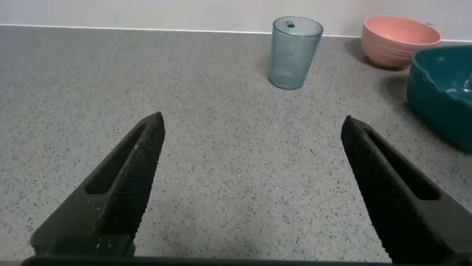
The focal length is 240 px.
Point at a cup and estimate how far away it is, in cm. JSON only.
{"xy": [296, 52], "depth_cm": 39.2}
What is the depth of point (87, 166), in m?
0.32
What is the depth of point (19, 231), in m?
0.26
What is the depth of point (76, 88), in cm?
44.1
